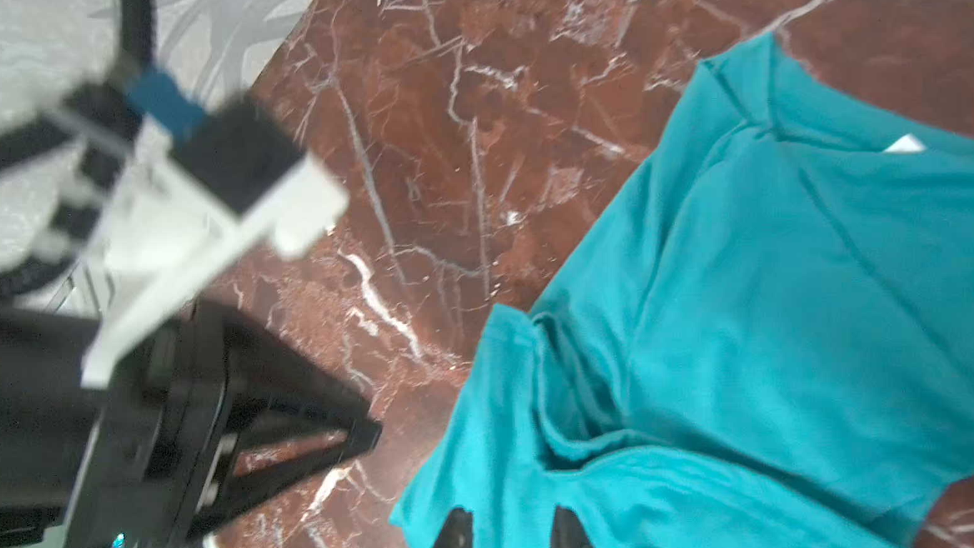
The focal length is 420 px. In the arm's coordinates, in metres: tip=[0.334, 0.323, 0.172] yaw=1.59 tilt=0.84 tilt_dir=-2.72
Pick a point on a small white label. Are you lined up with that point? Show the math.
Small white label: pixel (903, 144)
Where the gripper would land if it went straight down: (612, 463)
Offset right in the picture ≈ 0.156 m
Offset up in the picture ≈ 0.146 m
Picture right, in the arm's axes = (cos(yaw), sin(yaw)) = (cos(1.59), sin(1.59)) = (-0.019, 1.000)
Picture up, in the arm's axes = (-sin(yaw), cos(yaw)) = (-1.000, -0.019)
Move = offset right · picture right + offset up · picture up = 0.156 · (-0.019, 1.000) + 0.146 · (-1.000, -0.019) = (-0.149, 0.153) m
Target = tip + move = (0.334, 0.323) + (-0.149, 0.153) = (0.185, 0.476) m
Length of the move = √((-0.149)² + 0.153²) = 0.214 m
Lined up (within 0.02 m)? 0.214 ≥ 0.02, so no
